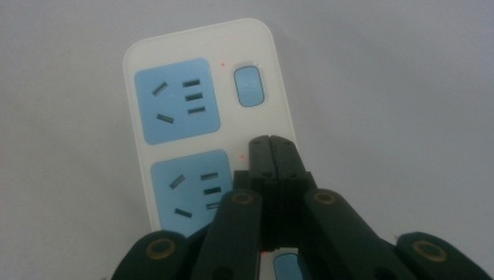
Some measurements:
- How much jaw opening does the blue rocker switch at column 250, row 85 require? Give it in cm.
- approx. 1.1 cm
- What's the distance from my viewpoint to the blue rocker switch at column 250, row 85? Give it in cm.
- approx. 11.4 cm
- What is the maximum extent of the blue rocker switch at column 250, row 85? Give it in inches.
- approx. 0.7 in
